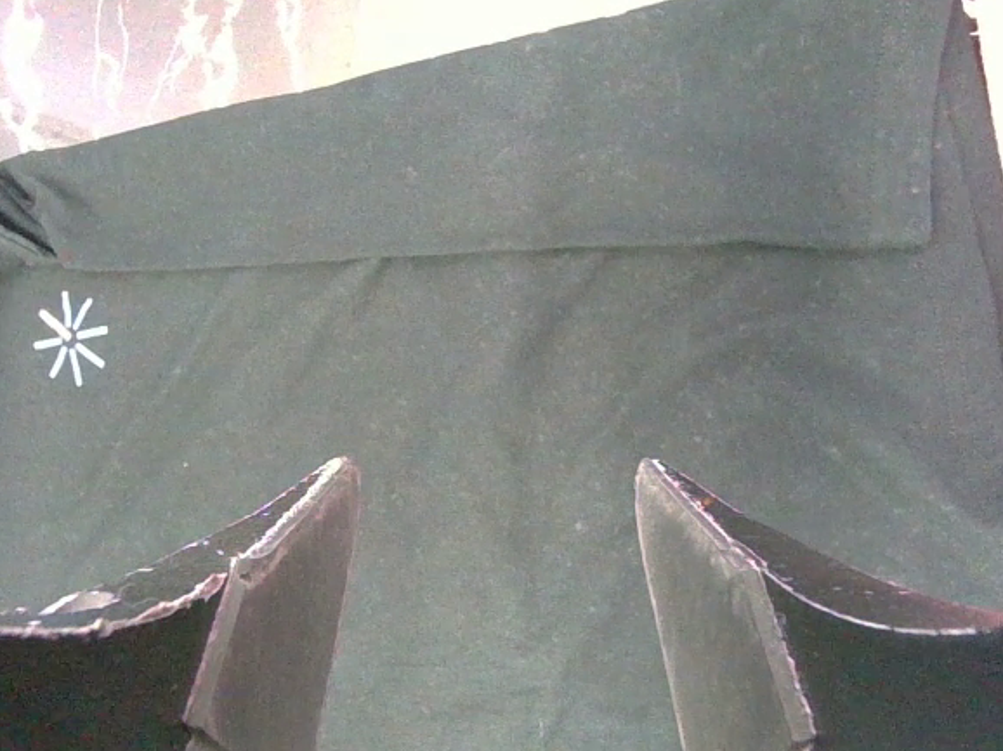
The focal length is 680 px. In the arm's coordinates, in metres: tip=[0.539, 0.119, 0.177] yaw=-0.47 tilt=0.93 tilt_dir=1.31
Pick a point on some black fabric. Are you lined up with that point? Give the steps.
Black fabric: pixel (445, 271)
Going straight down, the gripper lands at: (597, 442)
Gap right in the image ≈ -0.071 m
Gap up in the image ≈ 0.080 m
Image right, in the arm's axes = (cos(yaw), sin(yaw)) = (cos(-0.47), sin(-0.47)) = (0.892, -0.453)
Image up, in the arm's axes = (-sin(yaw), cos(yaw)) = (0.453, 0.892)
Move = gap right × image right + gap up × image up = -0.071 × (0.892, -0.453) + 0.080 × (0.453, 0.892) = (-0.027, 0.104) m
New position = tip + move = (0.539, 0.119) + (-0.027, 0.104) = (0.512, 0.223) m
Distance to move = √((-0.027)² + 0.104²) = 0.107 m
Lined up (within 0.02 m)? 0.107 ≥ 0.02, so no
